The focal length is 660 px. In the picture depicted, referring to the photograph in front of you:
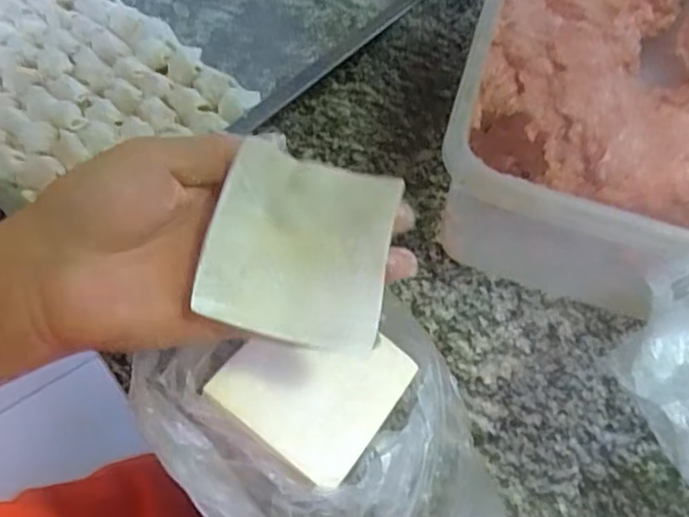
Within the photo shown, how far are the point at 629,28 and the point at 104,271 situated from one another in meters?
0.34

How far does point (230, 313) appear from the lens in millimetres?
257

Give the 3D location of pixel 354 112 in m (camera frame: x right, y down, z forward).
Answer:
(0.007, -0.103, 0.466)

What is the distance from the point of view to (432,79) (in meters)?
0.49

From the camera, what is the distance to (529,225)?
33.8 centimetres

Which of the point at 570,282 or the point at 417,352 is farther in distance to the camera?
the point at 570,282

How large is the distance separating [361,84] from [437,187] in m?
0.10

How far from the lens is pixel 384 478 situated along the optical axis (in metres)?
0.29

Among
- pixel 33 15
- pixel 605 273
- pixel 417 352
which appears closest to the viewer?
pixel 417 352

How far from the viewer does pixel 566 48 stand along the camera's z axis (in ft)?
1.31

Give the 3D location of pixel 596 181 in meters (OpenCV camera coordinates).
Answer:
(0.144, -0.044, 0.376)

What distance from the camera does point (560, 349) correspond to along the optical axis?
0.38m

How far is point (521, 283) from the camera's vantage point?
395mm

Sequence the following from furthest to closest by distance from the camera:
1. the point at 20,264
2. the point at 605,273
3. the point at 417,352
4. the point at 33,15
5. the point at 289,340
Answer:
1. the point at 33,15
2. the point at 605,273
3. the point at 417,352
4. the point at 289,340
5. the point at 20,264

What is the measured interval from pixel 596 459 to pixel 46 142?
361 millimetres

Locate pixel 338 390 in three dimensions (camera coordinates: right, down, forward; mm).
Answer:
(-3, 63, 314)

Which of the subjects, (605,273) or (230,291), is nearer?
(230,291)

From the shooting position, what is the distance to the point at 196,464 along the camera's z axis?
0.957 feet

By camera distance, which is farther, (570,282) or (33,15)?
(33,15)

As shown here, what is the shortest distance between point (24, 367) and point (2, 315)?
2.5cm

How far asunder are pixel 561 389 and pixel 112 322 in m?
0.24

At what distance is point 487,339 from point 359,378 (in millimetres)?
95

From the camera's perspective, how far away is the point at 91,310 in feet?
0.83
